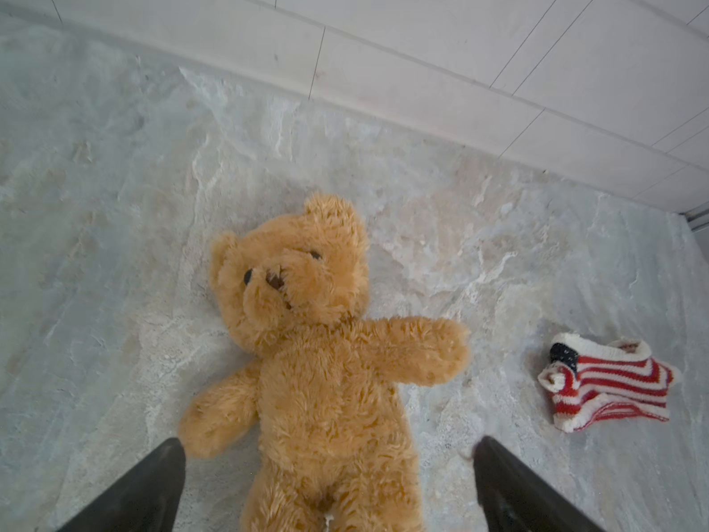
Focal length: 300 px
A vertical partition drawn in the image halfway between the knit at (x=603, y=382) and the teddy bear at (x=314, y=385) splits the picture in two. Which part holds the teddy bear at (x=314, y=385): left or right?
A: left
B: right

A

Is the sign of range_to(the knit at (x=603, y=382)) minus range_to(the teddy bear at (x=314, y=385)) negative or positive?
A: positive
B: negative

A

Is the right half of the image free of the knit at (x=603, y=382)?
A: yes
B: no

B

